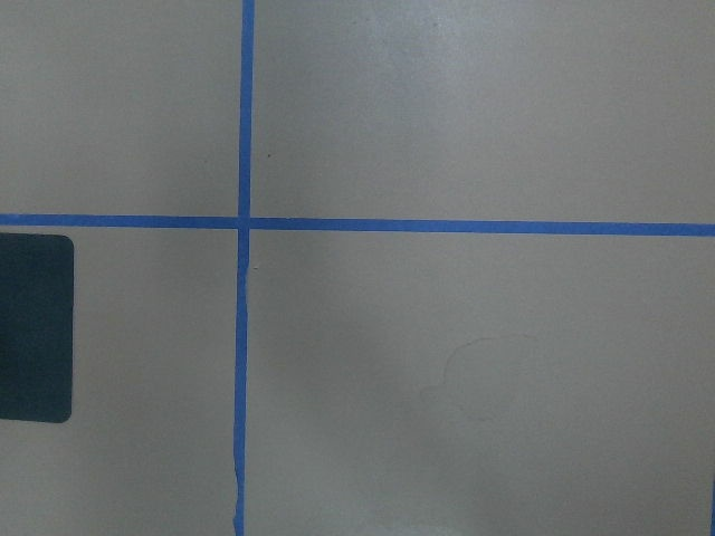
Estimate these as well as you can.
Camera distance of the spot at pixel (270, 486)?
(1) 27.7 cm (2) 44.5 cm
(2) 44.5 cm
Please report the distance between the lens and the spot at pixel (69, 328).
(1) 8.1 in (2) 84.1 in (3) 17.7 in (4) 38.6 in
(3) 17.7 in
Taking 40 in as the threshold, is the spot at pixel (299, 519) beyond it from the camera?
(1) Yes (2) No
(2) No
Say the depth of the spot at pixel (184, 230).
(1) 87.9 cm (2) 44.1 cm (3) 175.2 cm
(2) 44.1 cm
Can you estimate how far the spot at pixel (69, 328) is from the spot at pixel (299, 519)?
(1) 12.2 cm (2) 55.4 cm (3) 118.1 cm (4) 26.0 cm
(4) 26.0 cm
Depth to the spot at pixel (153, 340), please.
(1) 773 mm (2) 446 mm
(2) 446 mm
